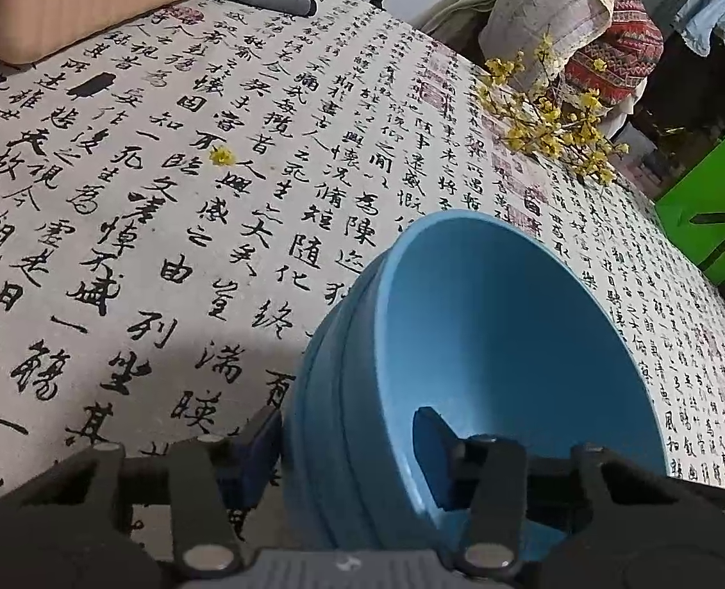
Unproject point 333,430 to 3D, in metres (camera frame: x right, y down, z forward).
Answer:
(-0.006, 0.031, 0.105)

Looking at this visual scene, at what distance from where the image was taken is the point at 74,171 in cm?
22.8

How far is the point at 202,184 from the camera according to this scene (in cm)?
27.3

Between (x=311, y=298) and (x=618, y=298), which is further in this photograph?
(x=618, y=298)

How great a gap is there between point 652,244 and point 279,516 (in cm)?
66.9

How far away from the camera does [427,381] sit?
0.189m

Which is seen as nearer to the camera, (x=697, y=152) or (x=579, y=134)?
(x=579, y=134)

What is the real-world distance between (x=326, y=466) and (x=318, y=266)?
0.606 ft

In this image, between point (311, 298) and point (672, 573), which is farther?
point (311, 298)

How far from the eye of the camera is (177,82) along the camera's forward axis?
0.318 metres

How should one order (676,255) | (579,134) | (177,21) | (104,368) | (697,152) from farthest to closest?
(697,152) → (676,255) → (579,134) → (177,21) → (104,368)

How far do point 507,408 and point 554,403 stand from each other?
0.021 m

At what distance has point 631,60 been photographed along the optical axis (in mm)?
994

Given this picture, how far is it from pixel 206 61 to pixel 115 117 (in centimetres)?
11.4

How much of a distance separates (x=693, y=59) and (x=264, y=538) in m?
3.643

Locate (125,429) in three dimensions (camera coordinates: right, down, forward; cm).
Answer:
(-9.8, 5.6, 17.6)

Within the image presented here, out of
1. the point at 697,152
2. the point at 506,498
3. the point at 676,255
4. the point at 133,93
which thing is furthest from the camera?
the point at 697,152

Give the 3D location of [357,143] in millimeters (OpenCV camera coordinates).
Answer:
(-4, -123, 378)

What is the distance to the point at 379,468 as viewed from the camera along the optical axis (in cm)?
9.3

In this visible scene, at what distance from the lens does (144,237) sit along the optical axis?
0.756 feet

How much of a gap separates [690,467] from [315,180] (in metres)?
0.423

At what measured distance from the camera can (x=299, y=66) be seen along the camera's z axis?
41.4 centimetres

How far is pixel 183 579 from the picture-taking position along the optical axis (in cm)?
5.4
